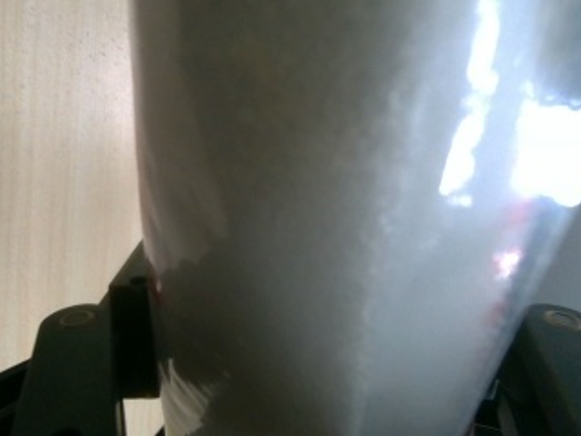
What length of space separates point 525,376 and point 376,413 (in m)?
0.03

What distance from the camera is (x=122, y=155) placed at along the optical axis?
0.721 feet

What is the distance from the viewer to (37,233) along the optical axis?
0.557 feet

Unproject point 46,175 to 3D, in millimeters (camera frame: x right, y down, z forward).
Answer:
(-110, -19, 168)

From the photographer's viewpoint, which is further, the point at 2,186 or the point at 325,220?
the point at 2,186

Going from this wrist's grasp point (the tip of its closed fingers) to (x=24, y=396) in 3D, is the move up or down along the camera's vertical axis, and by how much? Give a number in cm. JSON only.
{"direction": "down", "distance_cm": 1.9}

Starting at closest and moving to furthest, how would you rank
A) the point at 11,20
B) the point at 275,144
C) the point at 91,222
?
1. the point at 275,144
2. the point at 11,20
3. the point at 91,222

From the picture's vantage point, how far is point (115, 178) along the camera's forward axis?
0.22 meters

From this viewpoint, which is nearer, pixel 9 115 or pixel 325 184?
pixel 325 184

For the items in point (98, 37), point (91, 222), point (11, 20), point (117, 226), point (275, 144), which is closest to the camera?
point (275, 144)

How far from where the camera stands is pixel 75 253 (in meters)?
0.20

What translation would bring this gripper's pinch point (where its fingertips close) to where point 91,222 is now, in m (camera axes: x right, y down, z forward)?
(-0.107, -0.004, 0.093)

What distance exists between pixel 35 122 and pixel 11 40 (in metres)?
0.03

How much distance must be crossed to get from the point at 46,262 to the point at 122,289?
13.0cm

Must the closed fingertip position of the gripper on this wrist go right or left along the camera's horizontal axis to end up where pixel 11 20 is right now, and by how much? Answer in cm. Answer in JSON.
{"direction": "left", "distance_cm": 10.2}

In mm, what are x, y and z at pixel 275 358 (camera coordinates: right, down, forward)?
(-3, 22, 61)

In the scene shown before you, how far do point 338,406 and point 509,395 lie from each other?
1.23 inches

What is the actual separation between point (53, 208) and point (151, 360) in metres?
0.14

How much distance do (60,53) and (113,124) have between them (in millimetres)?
49

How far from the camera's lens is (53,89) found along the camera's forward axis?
163mm

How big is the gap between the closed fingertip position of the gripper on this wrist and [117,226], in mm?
155

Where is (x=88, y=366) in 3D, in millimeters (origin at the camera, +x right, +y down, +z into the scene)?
(-31, 23, 58)

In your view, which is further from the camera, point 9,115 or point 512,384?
point 9,115

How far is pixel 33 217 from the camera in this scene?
0.17 m

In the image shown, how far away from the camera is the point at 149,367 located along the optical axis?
7.5cm

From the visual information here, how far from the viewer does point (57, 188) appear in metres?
0.18

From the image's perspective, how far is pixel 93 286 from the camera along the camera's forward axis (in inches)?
8.60
